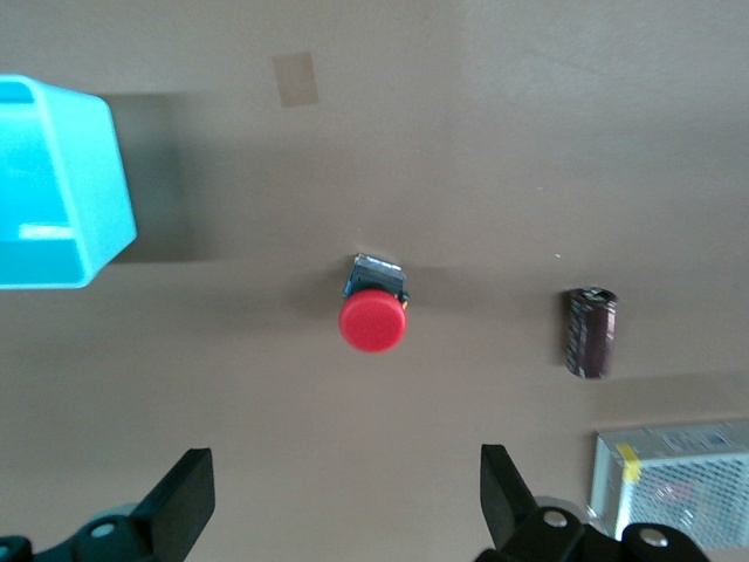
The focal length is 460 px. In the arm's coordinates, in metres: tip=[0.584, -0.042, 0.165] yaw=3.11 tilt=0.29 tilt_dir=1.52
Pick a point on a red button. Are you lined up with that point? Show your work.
Red button: pixel (375, 319)
Spot straight below the gripper: (360, 330)
Offset right in the image ≈ 0.008 m
Offset up in the image ≈ 0.007 m
Image right, in the arm's axes = (cos(yaw), sin(yaw)) = (cos(3.11), sin(3.11)) = (-1.000, 0.032)
Image up, in the arm's axes = (-sin(yaw), cos(yaw)) = (-0.032, -1.000)
Move = offset right × image right + offset up × image up = 0.008 × (-1.000, 0.032) + 0.007 × (-0.032, -1.000) = (-0.008, -0.007) m
New position = tip + move = (0.584, -0.042) + (-0.008, -0.007) = (0.576, -0.049) m
Length of the move = √((-0.008)² + (-0.007)²) = 0.011 m
Lined up (within 0.02 m)? 0.011 < 0.02, so yes
